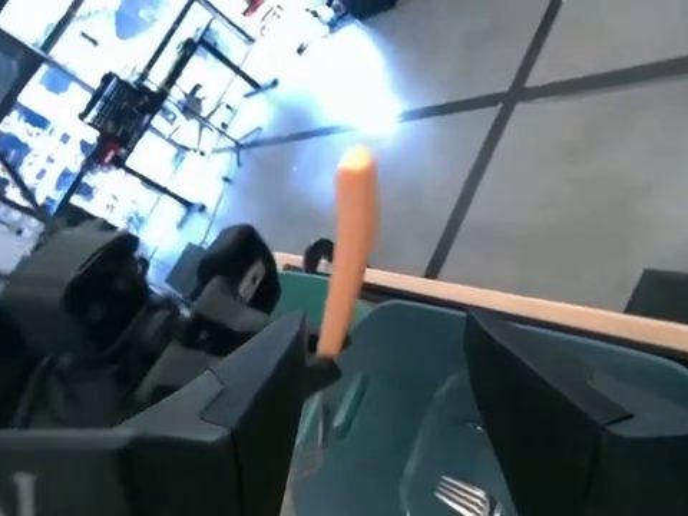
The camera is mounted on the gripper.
Please give distance of pixel (440, 161) from pixel (495, 40). Measure in m. Format: JSON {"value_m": 0.67}
Find out if pixel (123, 367) is farther than 0.5 m from the camera
Format: JSON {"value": false}
Please tell me the depth of pixel (399, 115) as seen from the camera. Measure in m. Format: JSON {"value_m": 2.50}
Determine whether pixel (478, 427) is located at a distance greater than 0.6 m from the camera. Format: JSON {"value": false}
How long would a straight line from pixel (399, 115) to pixel (201, 30) be in m? Format: JSON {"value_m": 2.76}
Determine whether pixel (435, 380) or pixel (440, 161) is closer to the camera. Format: JSON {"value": "pixel (435, 380)"}
